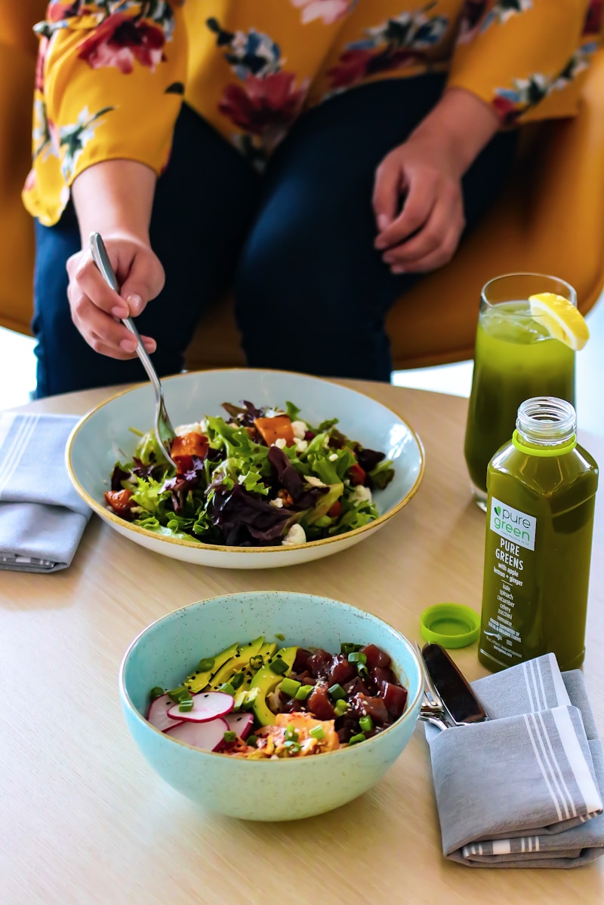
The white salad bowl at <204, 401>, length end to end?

around 0.259 m

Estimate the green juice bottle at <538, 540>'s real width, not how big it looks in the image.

around 0.058 m

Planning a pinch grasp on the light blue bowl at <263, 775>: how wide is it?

around 0.158 m

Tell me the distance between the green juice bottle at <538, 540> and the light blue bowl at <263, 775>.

around 0.207 m

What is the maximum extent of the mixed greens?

around 0.190 m

